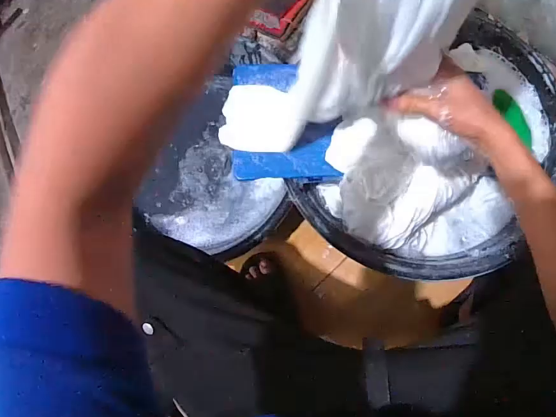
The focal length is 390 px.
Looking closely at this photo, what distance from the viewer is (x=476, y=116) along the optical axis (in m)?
0.318

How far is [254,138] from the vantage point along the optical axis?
61.6cm

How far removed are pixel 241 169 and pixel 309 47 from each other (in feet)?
0.848

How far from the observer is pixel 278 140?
60.1cm

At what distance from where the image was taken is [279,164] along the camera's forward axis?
61.7 cm

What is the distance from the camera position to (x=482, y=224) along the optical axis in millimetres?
650

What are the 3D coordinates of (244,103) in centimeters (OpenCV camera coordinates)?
(-5.6, -17.0, 62.4)

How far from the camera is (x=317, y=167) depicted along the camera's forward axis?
24.29 inches

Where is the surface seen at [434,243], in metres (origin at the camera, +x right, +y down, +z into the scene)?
(0.275, 0.065, 0.655)

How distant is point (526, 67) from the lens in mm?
606

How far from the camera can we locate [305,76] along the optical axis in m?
0.478

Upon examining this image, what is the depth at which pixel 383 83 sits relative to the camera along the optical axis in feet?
1.035

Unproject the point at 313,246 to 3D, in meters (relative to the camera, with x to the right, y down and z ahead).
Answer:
(0.076, 0.081, 0.839)

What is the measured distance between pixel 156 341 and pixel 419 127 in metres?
0.384

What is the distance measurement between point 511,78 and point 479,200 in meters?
0.256
